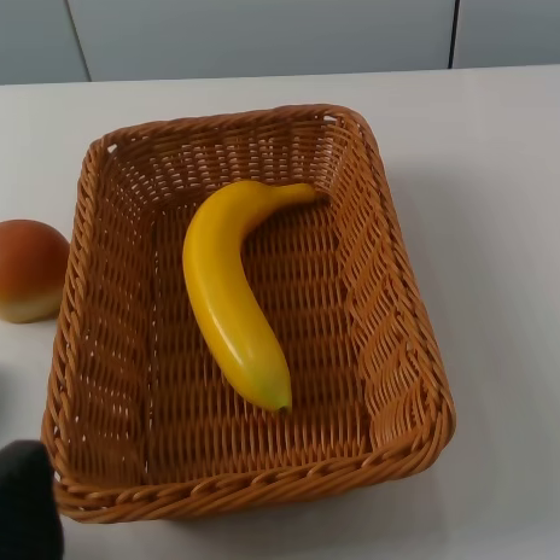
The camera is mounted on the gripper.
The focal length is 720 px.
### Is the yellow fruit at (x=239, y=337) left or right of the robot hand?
left

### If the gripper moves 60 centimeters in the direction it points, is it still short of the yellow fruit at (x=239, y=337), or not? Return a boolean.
false

